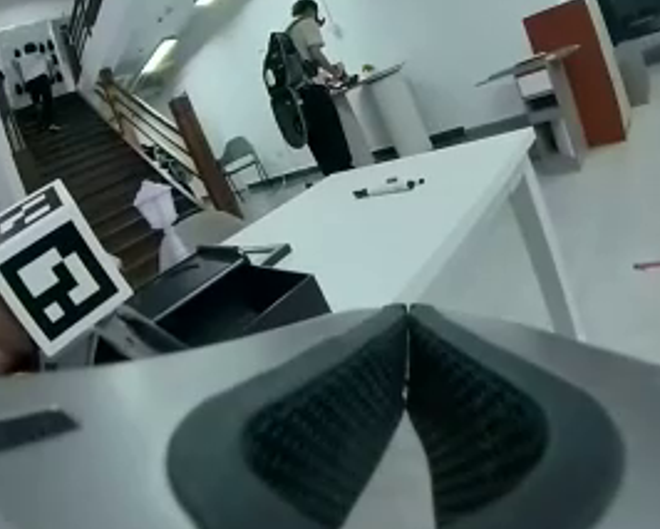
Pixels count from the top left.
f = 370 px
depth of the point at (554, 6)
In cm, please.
171.2
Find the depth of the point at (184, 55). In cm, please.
516.8
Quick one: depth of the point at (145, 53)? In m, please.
4.719
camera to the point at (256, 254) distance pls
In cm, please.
65.3
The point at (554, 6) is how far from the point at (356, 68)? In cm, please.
194.7
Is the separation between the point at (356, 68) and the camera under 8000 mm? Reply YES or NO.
YES
